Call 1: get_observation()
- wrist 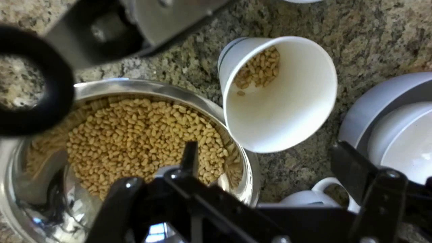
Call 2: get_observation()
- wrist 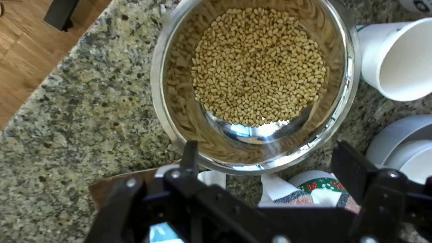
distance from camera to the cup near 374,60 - 27 centimetres.
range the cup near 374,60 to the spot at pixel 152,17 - 26 centimetres.
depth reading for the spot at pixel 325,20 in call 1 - 26 centimetres.
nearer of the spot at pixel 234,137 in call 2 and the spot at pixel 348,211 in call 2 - The spot at pixel 348,211 in call 2.
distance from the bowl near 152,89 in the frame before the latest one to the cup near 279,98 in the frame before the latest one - 13 centimetres.
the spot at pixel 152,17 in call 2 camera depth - 31 centimetres.
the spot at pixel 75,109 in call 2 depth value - 34 centimetres.
